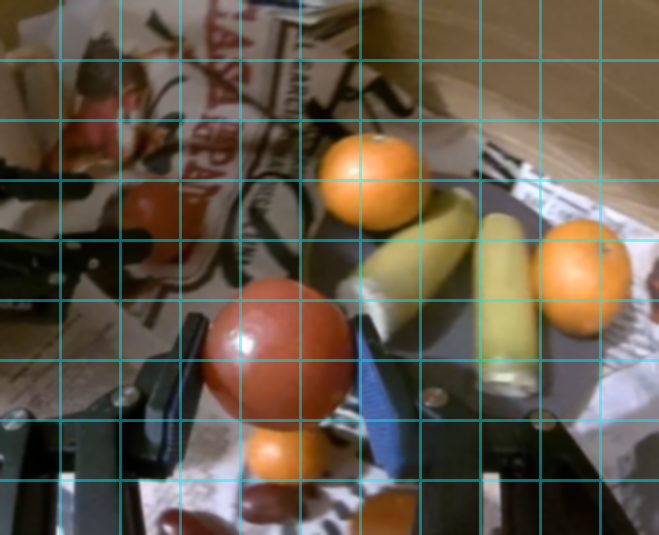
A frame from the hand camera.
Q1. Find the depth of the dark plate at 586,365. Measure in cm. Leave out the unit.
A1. 17.5

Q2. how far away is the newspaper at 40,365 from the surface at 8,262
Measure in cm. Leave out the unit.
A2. 8.0

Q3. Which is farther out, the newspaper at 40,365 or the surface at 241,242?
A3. surface at 241,242

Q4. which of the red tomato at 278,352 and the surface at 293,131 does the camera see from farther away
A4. surface at 293,131

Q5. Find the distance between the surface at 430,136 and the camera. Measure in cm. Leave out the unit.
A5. 28.0

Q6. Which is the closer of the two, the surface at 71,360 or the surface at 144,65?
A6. surface at 71,360

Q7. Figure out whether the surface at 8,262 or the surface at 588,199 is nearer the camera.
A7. surface at 8,262

